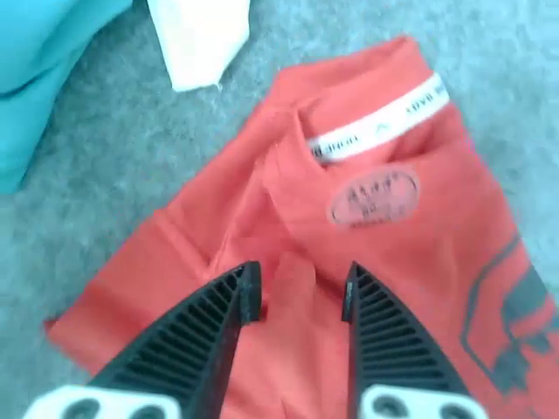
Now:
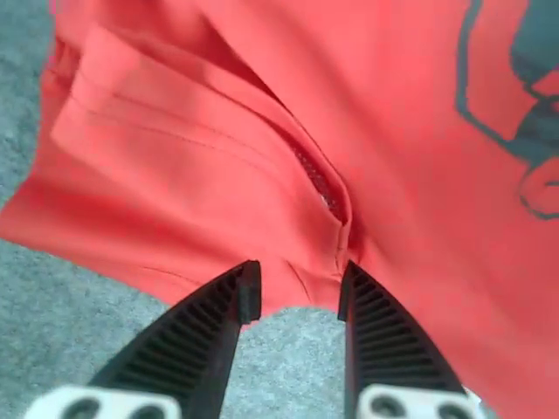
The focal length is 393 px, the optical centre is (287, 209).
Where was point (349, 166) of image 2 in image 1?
hidden
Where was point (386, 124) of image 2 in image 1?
hidden
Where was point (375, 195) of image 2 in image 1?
hidden
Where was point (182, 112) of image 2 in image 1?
hidden
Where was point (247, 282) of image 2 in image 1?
on the gripper
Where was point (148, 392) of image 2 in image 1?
on the gripper
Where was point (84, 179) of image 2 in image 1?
[139, 298]
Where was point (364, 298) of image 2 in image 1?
on the gripper
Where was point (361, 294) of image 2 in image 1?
on the gripper
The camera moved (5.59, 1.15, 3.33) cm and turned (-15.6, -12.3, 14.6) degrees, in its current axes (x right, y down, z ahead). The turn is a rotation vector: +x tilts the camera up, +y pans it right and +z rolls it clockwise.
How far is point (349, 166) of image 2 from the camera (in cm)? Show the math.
In image 1: hidden, so can't triangulate
Estimated depth ≈ 14.8 cm
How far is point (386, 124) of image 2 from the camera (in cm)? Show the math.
In image 1: hidden, so can't triangulate
Estimated depth ≈ 14.2 cm
